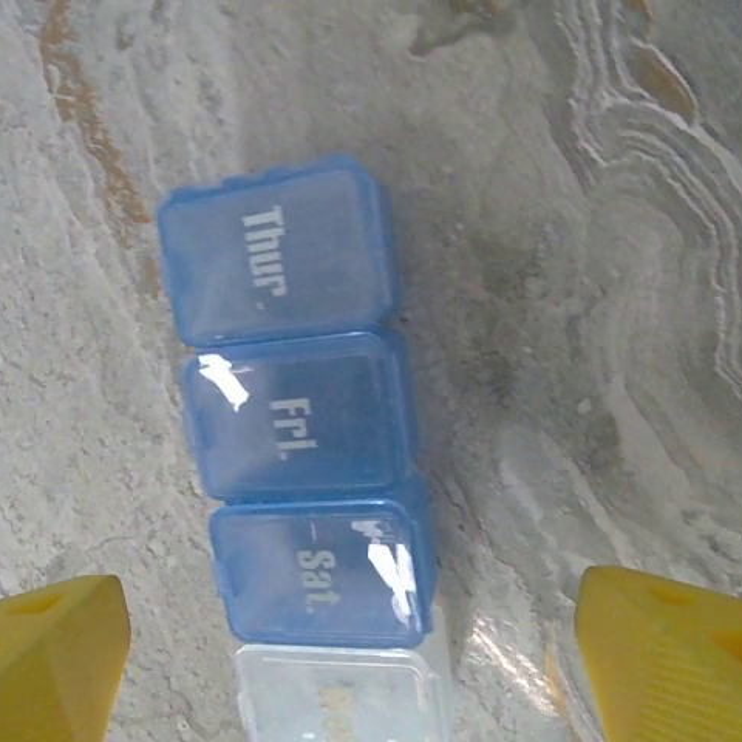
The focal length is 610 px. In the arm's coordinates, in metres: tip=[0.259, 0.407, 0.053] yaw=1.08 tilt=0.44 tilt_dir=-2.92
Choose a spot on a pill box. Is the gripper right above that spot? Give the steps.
Pill box: pixel (303, 694)
Spot straight below the gripper: (374, 563)
Error right in the picture ~ -0.017 m
Error up in the picture ~ -0.033 m
Picture right, in the arm's axes = (cos(yaw), sin(yaw)) = (cos(1.08), sin(1.08)) = (0.471, 0.882)
Picture up, in the arm's axes = (-sin(yaw), cos(yaw)) = (-0.882, 0.471)
Move = error right * picture right + error up * picture up = -0.017 * (0.471, 0.882) + (-0.033) * (-0.882, 0.471) = (0.021, -0.031) m
Goal = tip + move = (0.259, 0.407) + (0.021, -0.031) = (0.280, 0.376) m
Distance to move = sqrt(0.021**2 + (-0.031)**2) = 0.037 m
Lined up (within 0.02 m)? 0.037 >= 0.02, so no
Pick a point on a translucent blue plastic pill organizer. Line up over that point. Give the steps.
Translucent blue plastic pill organizer: pixel (317, 572)
Spot straight below the gripper: (374, 563)
Error right in the picture ~ -0.011 m
Error up in the picture ~ -0.003 m
Picture right, in the arm's axes = (cos(yaw), sin(yaw)) = (cos(1.08), sin(1.08)) = (0.471, 0.882)
Picture up, in the arm's axes = (-sin(yaw), cos(yaw)) = (-0.882, 0.471)
Move = error right * picture right + error up * picture up = -0.011 * (0.471, 0.882) + (-0.003) * (-0.882, 0.471) = (-0.003, -0.011) m
Goal = tip + move = (0.259, 0.407) + (-0.003, -0.011) = (0.256, 0.396) m
Distance to move = sqrt((-0.003)**2 + (-0.011)**2) = 0.011 m
Lined up before moving (within 0.02 m)? 0.011 < 0.02, so yes
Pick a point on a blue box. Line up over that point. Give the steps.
Blue box: pixel (279, 254)
Spot straight below the gripper: (374, 563)
Error right in the picture ~ -0.015 m
Error up in the picture ~ 0.054 m
Picture right, in the arm's axes = (cos(yaw), sin(yaw)) = (cos(1.08), sin(1.08)) = (0.471, 0.882)
Picture up, in the arm's axes = (-sin(yaw), cos(yaw)) = (-0.882, 0.471)
Move = error right * picture right + error up * picture up = -0.015 * (0.471, 0.882) + 0.054 * (-0.882, 0.471) = (-0.055, 0.012) m
Goal = tip + move = (0.259, 0.407) + (-0.055, 0.012) = (0.204, 0.419) m
Distance to move = sqrt((-0.055)**2 + 0.012**2) = 0.056 m
Lined up before moving (within 0.02 m)? 0.056 >= 0.02, so no
